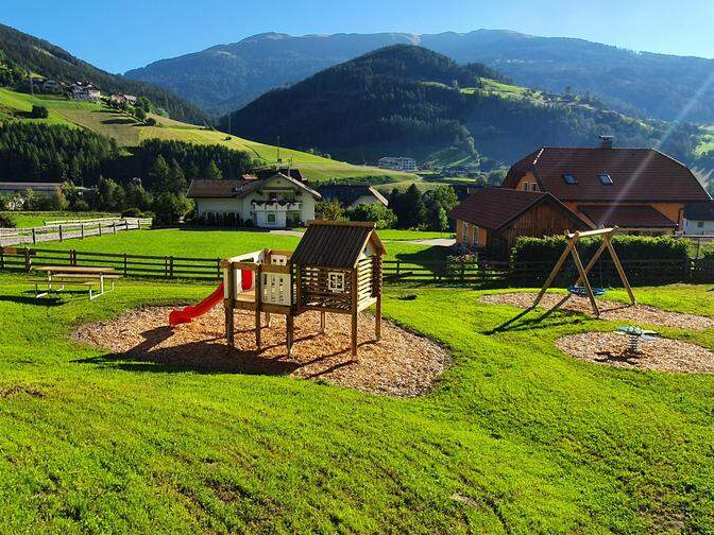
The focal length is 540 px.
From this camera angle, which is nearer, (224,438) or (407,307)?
(224,438)

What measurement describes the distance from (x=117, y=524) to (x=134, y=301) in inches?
488

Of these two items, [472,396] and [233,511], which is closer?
[233,511]

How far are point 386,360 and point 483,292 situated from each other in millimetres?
10810

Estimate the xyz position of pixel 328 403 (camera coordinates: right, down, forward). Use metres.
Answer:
(-0.53, 2.55, 10.15)

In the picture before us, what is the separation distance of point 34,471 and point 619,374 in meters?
11.9

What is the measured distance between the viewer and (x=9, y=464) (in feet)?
23.1

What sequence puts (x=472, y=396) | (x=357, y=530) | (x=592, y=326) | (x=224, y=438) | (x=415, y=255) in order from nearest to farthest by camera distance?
(x=357, y=530)
(x=224, y=438)
(x=472, y=396)
(x=592, y=326)
(x=415, y=255)

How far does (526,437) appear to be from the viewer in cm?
949

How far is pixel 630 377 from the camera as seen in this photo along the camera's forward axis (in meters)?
12.7

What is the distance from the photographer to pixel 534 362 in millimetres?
13425

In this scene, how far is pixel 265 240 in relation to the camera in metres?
47.7

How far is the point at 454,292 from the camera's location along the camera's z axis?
78.9ft

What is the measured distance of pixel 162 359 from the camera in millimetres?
12725

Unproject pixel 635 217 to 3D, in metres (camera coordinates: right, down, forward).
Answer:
(18.75, -3.39, 36.72)

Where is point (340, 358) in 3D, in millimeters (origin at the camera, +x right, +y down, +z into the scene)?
(-402, 2218, 13272)

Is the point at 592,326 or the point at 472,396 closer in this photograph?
the point at 472,396

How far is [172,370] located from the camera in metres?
11.8

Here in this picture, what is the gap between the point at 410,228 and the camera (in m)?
72.6

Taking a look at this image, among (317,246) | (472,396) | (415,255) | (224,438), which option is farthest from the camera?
(415,255)

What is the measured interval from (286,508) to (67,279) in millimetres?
15107

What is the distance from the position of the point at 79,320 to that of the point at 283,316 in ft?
19.3

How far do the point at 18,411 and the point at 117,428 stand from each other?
1713 mm
